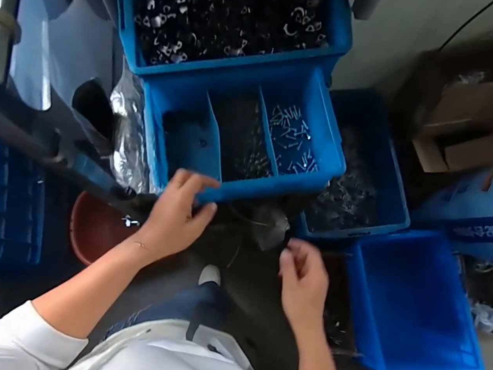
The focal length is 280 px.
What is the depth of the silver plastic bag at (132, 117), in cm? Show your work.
Endpoints: (124, 55), (138, 194)
Real size: about 30.7 cm
Apparent size = sqrt((138 - 124)^2 + (194 - 55)^2) = 140 px
Depth = focal length * real size / apparent size = 280 * 30.7 / 140 = 61.4 cm
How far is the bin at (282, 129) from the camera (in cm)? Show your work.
Endpoints: (146, 145), (338, 126)
Real size: about 38.2 cm
Apparent size = sqrt((338 - 146)^2 + (145 - 126)^2) = 193 px
Depth = focal length * real size / apparent size = 280 * 38.2 / 193 = 55.4 cm
